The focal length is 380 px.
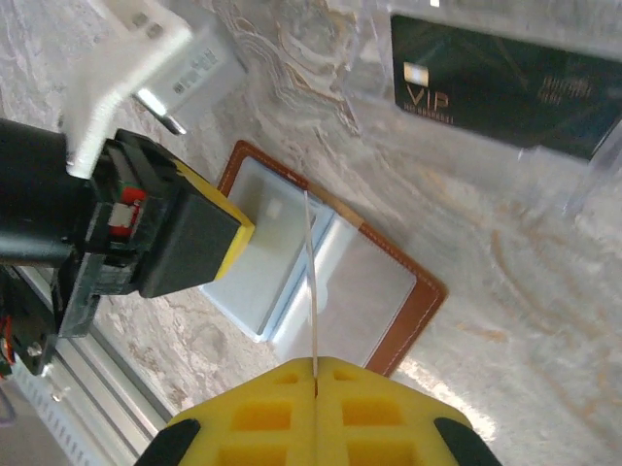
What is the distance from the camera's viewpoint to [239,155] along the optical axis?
0.240m

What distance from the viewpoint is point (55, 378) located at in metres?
0.379

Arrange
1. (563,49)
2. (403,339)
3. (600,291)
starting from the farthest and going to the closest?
(403,339), (600,291), (563,49)

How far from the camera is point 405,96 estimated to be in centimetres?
17.5

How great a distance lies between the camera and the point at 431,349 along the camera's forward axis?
0.649ft

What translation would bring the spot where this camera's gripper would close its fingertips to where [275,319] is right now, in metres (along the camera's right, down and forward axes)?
(-0.023, 0.017, 0.135)

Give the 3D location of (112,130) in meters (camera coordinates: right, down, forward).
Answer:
(-0.159, -0.082, 0.300)

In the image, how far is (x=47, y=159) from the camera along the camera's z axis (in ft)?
0.453

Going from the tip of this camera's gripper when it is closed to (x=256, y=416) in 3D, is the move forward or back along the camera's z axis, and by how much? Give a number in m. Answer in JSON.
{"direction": "back", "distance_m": 0.021}

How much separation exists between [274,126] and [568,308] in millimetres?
179

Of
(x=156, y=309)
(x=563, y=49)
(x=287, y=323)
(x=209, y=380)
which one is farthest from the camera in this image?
(x=156, y=309)

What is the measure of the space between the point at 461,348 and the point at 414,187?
0.084 metres

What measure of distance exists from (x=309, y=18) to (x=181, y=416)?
0.697 feet

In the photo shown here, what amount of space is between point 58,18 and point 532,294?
40.9cm

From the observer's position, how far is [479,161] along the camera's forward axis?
7.01 inches

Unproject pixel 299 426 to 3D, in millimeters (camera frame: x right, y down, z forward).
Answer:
(-2, 32, 62)

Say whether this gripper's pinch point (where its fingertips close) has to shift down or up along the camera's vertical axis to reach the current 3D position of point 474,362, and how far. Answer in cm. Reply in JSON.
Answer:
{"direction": "down", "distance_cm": 2.9}

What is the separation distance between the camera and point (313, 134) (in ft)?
0.715

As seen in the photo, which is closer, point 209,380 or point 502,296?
point 502,296

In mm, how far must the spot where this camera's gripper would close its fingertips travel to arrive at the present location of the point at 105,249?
92

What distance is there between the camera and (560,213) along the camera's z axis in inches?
6.49

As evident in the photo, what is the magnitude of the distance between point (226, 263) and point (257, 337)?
57 mm

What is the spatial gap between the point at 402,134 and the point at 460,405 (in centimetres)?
14.2

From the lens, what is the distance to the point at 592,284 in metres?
0.162

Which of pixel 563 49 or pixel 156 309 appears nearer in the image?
pixel 563 49

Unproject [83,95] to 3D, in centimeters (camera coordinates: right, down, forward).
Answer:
(-8.4, -5.0, 13.7)

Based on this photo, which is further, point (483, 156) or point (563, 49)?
point (483, 156)
